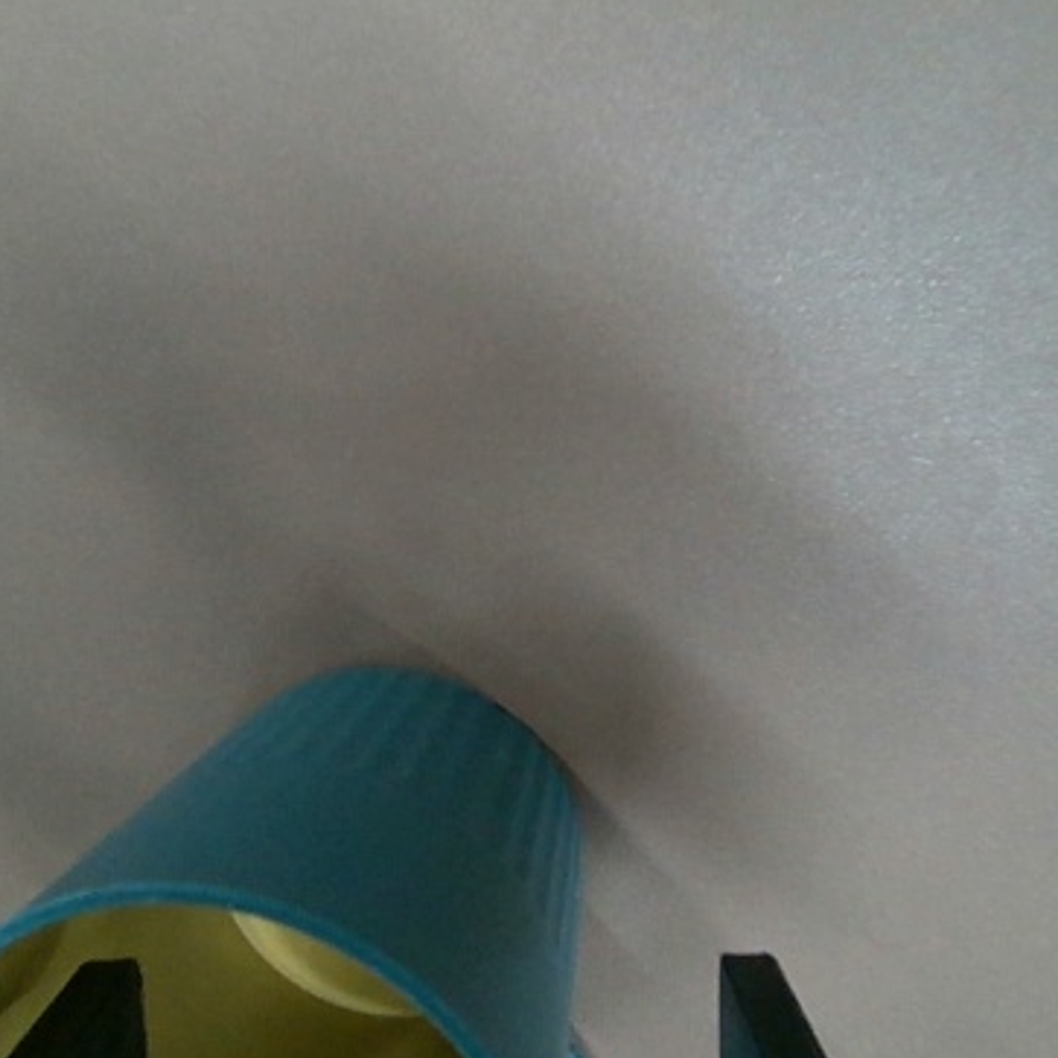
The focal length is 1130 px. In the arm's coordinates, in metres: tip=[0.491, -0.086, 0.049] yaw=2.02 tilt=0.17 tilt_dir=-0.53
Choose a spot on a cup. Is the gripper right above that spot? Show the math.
Cup: at (397, 852)
Where the gripper would land: (485, 831)
Error right in the picture ≈ -0.002 m
Error up in the picture ≈ 0.028 m
Picture right, in the arm's axes = (cos(yaw), sin(yaw)) = (cos(2.02), sin(2.02)) = (-0.434, 0.901)
Picture up, in the arm's axes = (-sin(yaw), cos(yaw)) = (-0.901, -0.434)
Move = error right · picture right + error up · picture up = -0.002 · (-0.434, 0.901) + 0.028 · (-0.901, -0.434) = (-0.024, -0.014) m
New position = tip + move = (0.491, -0.086) + (-0.024, -0.014) = (0.467, -0.100) m
Distance to move = √((-0.024)² + (-0.014)²) = 0.028 m
Lined up (within 0.02 m)? 0.028 ≥ 0.02, so no
